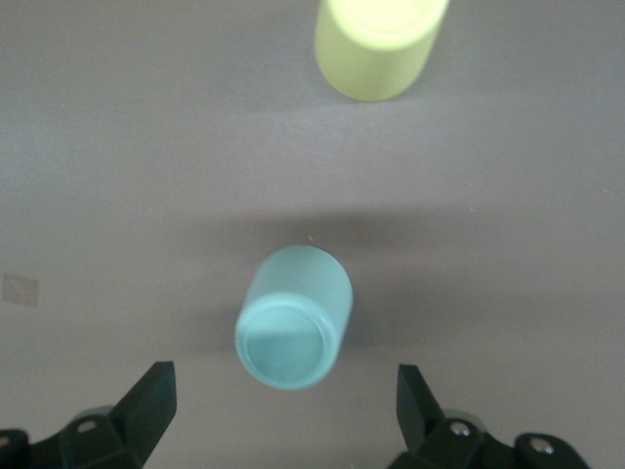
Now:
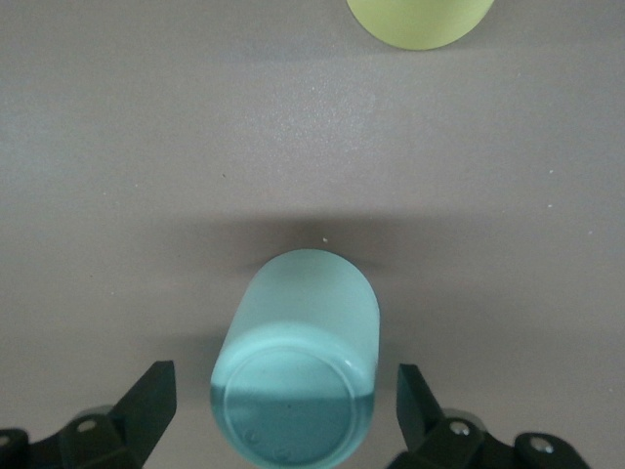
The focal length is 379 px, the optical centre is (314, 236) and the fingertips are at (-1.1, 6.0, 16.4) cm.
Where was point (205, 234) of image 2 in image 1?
[224, 236]
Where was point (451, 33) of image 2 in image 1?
[394, 89]
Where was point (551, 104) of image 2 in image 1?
[468, 137]
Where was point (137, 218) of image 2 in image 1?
[173, 226]
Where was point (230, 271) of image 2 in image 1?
[243, 263]
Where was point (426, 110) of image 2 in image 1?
[379, 144]
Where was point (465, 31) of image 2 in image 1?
[404, 87]
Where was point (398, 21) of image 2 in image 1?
[357, 81]
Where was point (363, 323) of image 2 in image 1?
[338, 295]
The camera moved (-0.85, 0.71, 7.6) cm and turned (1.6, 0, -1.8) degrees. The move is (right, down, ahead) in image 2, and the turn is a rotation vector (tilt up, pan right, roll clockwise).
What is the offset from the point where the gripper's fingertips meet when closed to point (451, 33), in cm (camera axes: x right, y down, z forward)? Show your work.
Same point in image 1: (394, 89)
Lens distortion: small
Without the rotation = (394, 89) rotated by (-1.6, 0, 1.8) degrees = (398, 104)
Disparity in y = 104 - 33 = 71 px
Pixels from centre = 104 - 236 = -132 px
Depth = (focal length * move down - pixels from centre * move ahead) / disparity = (379 * 0.71 - (-132) * 7.6) / 71 = (269.09 - (-1003.2)) / 71 = 1272.29 / 71 = 17.9 cm
Right of the camera = (x - centre x) * depth / focal length = (451 - 314) * 17.9 / 379 = 6.5 cm
Down from the camera = (y - centre y) * depth / focal length = (33 - 236) * 17.9 / 379 = -9.6 cm
From the fingertips = (right, down, depth) - fingertips = (6.5, -9.6, 17.9) - (-1.1, 6.0, 16.4) = (7.6, -15.6, 1.5) cm
Between the fingers? no
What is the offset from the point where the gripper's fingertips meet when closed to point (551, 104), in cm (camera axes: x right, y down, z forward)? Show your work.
Same point in image 1: (468, 137)
Lens distortion: small
Without the rotation = (468, 137) rotated by (-1.6, 0, 1.8) degrees = (470, 153)
Disparity in x = 470 - 551 = -81 px
Pixels from centre = 470 - 314 = 156 px
Depth = (focal length * move right - pixels from centre * move ahead) / disparity = (379 * (-0.85) - 156 * 7.6) / (-81) = (-322.15 - 1185.6) / (-81) = -1507.75 / (-81) = 18.6 cm
Right of the camera = (x - centre x) * depth / focal length = (551 - 314) * 18.6 / 379 = 11.6 cm
Down from the camera = (y - centre y) * depth / focal length = (104 - 236) * 18.6 / 379 = -6.5 cm
From the fingertips = (right, down, depth) - fingertips = (11.6, -6.5, 18.6) - (-1.1, 6.0, 16.4) = (12.7, -12.5, 2.2) cm
Between the fingers? no
